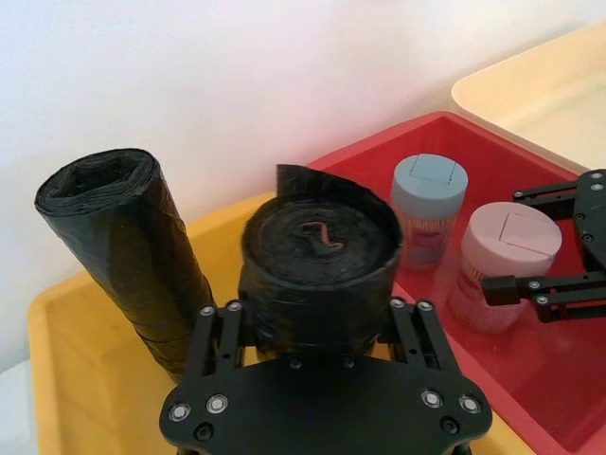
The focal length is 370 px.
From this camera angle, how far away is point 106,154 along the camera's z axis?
153mm

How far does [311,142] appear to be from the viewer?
330 mm

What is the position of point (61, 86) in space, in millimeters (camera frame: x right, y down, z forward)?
(-130, -77, 199)

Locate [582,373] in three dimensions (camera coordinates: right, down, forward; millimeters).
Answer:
(180, 93, 237)

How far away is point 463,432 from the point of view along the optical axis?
0.314ft

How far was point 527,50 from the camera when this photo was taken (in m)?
0.40

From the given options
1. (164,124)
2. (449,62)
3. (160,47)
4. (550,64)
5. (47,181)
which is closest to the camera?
(47,181)

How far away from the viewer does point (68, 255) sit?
0.25 meters

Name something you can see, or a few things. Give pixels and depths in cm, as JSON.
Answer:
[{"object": "garbage bag", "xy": [317, 256], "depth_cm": 11.6}]

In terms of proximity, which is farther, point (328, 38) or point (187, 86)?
point (328, 38)

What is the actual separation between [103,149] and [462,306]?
9.96 inches

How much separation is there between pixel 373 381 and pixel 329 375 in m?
0.01

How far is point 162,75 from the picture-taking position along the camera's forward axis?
0.744 ft

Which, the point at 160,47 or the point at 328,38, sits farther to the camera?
the point at 328,38

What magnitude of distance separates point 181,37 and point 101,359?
8.68 inches

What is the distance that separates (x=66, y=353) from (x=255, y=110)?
0.20 m

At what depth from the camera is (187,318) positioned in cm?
19.3

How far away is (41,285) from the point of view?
251mm
